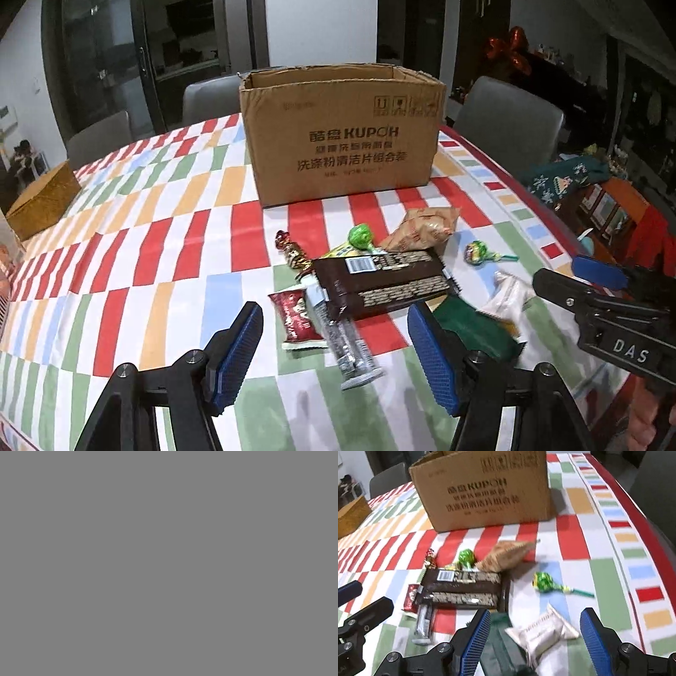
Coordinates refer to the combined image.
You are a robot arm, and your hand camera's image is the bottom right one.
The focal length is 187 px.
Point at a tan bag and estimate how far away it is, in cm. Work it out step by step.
Pixel: (506, 555)
Opposite edges: (497, 542), (516, 565)
Apparent span = √((516 − 497)² + (565 − 542)²) = 30 px
Actual span ≈ 3.9 cm
Distance from the camera = focal length × actual span / apparent span = 187 × 3.9 / 30 = 24.3 cm
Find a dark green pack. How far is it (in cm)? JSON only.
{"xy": [502, 655], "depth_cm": 17.2}
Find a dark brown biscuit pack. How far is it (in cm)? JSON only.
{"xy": [463, 590], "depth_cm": 22.0}
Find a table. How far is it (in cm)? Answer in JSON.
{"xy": [573, 541], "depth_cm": 29.0}
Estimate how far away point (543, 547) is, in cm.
28.8
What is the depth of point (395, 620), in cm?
21.7
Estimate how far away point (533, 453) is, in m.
0.232
